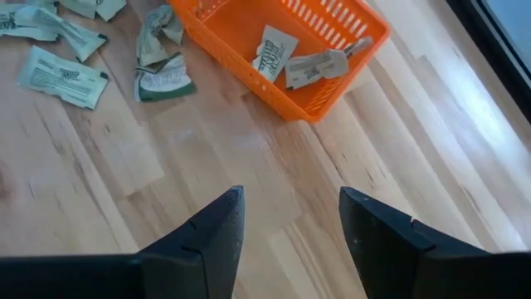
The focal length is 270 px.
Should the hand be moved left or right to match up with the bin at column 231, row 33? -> Left
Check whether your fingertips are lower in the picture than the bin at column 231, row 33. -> Yep
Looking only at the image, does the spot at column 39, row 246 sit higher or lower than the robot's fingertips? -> Lower
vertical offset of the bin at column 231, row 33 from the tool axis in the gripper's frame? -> Up by 70 millimetres
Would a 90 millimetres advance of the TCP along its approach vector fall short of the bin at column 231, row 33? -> Yep
